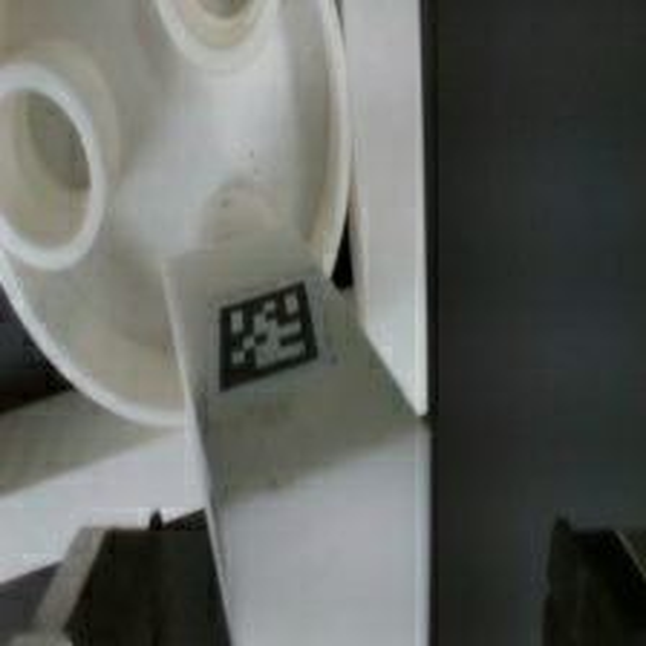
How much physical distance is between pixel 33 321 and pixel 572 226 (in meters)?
0.196

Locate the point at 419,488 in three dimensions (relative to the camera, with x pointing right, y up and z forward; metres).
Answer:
(0.016, -0.017, 0.080)

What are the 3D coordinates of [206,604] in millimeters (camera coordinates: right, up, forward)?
(-54, -71, 201)

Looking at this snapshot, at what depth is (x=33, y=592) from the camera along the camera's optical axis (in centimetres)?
19.9

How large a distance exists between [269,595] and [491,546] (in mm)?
188

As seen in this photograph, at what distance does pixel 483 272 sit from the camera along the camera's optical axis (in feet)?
0.620

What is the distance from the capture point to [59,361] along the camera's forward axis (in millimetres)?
138

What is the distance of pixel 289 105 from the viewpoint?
15.0 centimetres

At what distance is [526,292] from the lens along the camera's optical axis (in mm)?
195

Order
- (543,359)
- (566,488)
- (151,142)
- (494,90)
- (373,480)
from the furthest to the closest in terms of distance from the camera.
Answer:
(566,488), (543,359), (494,90), (151,142), (373,480)

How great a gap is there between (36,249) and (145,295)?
36 mm

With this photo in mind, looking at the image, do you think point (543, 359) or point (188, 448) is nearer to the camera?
point (188, 448)

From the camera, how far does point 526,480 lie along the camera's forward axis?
0.747 ft

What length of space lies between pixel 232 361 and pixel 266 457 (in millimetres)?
21

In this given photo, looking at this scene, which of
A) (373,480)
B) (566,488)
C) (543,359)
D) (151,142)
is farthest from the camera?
(566,488)

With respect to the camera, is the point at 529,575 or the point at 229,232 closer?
the point at 229,232

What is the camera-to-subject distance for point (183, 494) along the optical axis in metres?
0.160

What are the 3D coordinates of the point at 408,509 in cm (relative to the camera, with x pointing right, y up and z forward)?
(1.4, -1.9, 8.1)

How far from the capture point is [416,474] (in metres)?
0.079

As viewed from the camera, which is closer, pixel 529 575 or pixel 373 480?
pixel 373 480

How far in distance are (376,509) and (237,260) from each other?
0.059 m

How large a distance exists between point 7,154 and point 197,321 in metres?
0.068

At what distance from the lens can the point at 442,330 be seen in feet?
0.635
